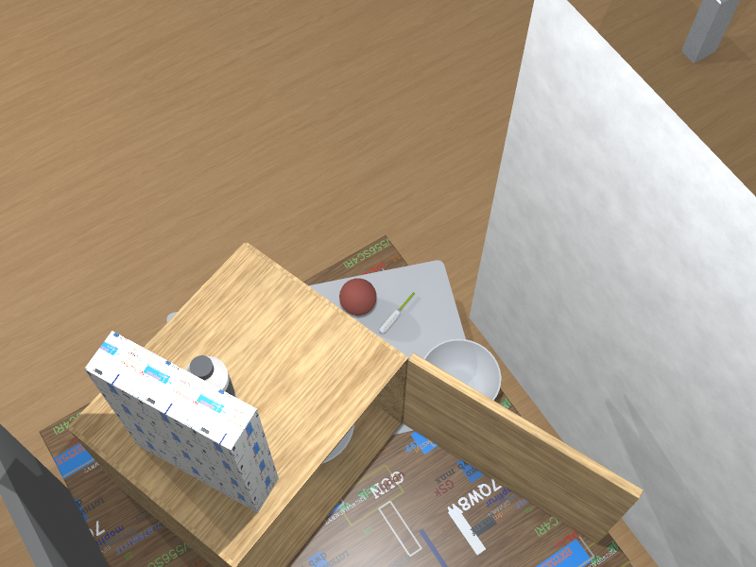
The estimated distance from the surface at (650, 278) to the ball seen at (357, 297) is 0.50 m.
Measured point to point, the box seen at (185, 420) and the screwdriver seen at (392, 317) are 0.72 m apart.
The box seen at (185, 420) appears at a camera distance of 1.09 m.
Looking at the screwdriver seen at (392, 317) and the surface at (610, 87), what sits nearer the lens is the surface at (610, 87).
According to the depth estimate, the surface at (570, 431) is 2.35 m from the camera.
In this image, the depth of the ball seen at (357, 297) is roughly 1.73 m.
